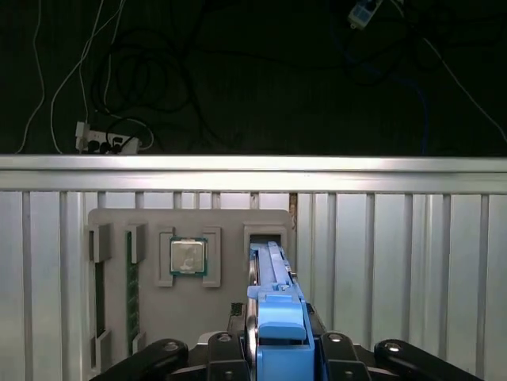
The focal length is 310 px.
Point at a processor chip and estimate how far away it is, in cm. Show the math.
Position in the image: (187, 250)
Endpoints: (170, 255), (206, 255)
Size in the image = 206 - 170 = 36 px
Actual size ≈ 3.5 cm
Distance = focal length * actual size / size in the image = 310 * 3.5 / 36 = 30.1 cm
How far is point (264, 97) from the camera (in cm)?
115.0
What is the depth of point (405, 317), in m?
0.327
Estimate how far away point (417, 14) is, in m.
1.128
